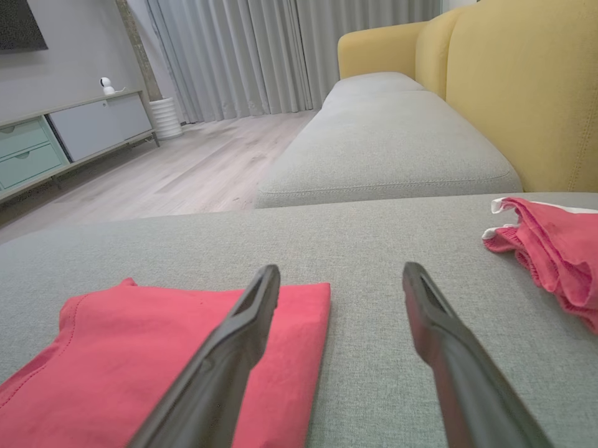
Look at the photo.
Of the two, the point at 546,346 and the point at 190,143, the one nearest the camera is the point at 546,346.
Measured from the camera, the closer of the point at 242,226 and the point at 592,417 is the point at 592,417.
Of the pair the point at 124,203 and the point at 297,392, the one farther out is the point at 124,203.
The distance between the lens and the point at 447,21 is 1.385 meters.
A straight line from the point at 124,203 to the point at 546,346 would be 1.993 meters long.
